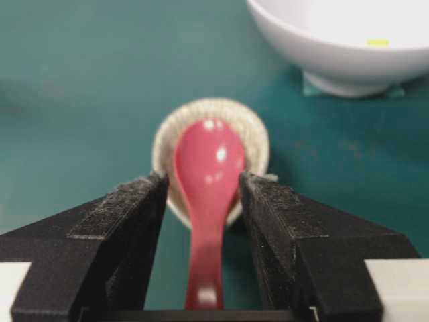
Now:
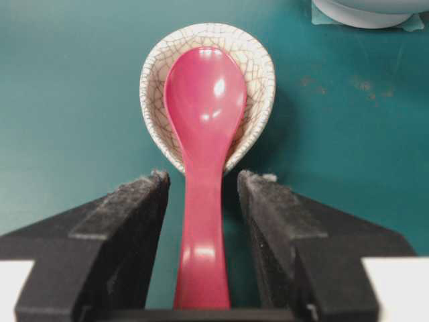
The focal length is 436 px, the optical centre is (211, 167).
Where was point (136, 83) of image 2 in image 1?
[150, 151]
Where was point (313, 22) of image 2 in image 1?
[304, 94]
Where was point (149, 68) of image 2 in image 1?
[160, 137]
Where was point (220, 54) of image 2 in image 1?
[221, 124]
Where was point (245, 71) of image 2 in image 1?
[243, 139]
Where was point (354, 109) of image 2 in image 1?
[342, 167]
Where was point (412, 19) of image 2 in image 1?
[394, 88]
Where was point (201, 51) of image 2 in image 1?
[205, 123]
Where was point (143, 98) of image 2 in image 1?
[155, 163]
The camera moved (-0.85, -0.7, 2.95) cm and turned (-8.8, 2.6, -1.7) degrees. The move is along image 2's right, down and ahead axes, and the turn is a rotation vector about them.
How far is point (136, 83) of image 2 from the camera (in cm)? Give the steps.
Same point in image 1: (150, 151)
Lens distortion: small
Corrected for the turn = (150, 151) rotated by (8.8, -2.6, 1.7) degrees = (130, 80)
Shift in x = 130 - 136 = -6 px, too small to triangulate
Depth by eye ≈ 23.9 cm
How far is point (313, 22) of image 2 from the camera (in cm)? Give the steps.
Same point in image 1: (304, 94)
Lens distortion: small
Corrected for the turn = (304, 94) rotated by (8.8, -2.6, 1.7) degrees = (290, 26)
Shift in x = 290 - 313 = -23 px
Pixels from centre = 290 - 211 = 79 px
Depth = (focal length * move right - pixels from centre * move ahead) / shift = (436 * (-0.85) - 79 * 2.95) / (-23) = (-370.6 - 233.05) / (-23) = -603.65 / (-23) = 26.2 cm
